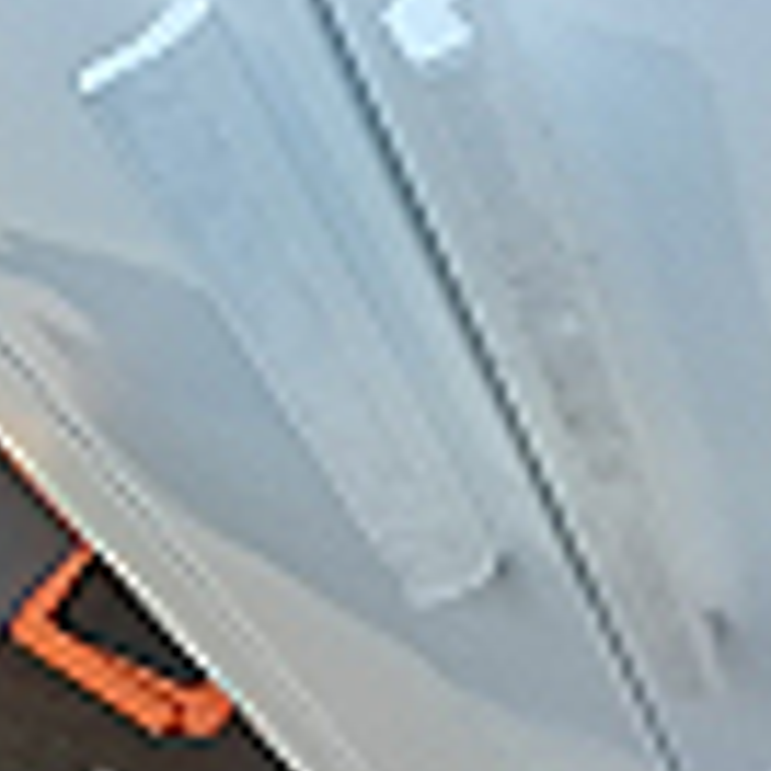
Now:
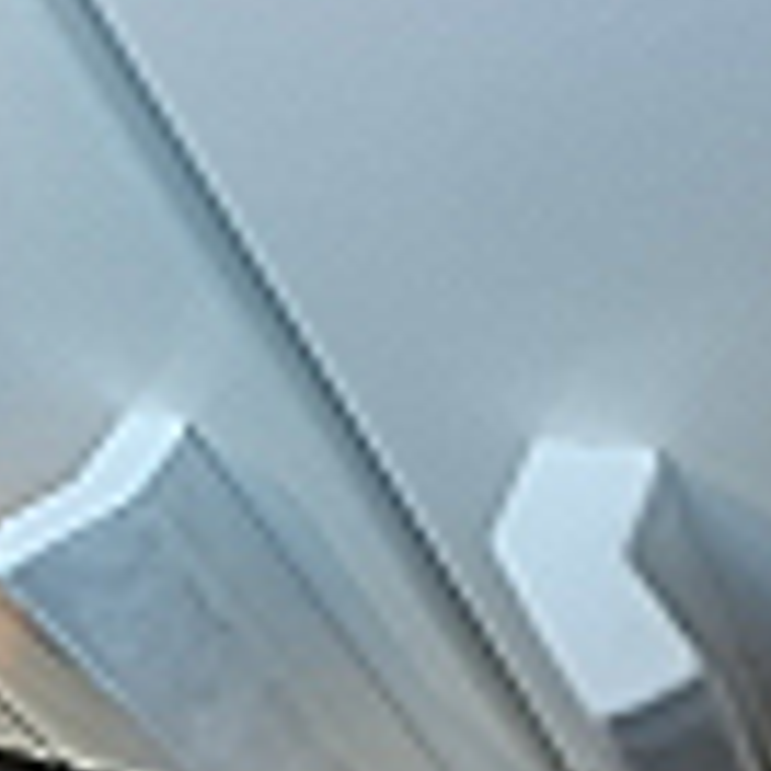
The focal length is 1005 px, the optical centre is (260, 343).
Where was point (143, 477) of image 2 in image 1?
[173, 46]
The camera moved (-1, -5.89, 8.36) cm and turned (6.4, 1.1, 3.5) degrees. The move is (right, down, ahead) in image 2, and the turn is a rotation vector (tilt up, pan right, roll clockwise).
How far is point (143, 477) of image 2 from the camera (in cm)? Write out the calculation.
Same point in image 1: (173, 46)
Lens distortion: small
With the camera's turn undone = (173, 46) rotated by (-6.4, -1.1, -3.5) degrees = (142, 170)
Parallax in y = 170 - 477 = -307 px
Pixels from centre = 170 - 343 = -173 px
Depth = (focal length * move down - pixels from centre * move ahead) / parallax = (1005 * (-5.89) - (-173) * 8.36) / (-307) = (-5919.45 - (-1446.28)) / (-307) = -4473.17 / (-307) = 14.6 cm
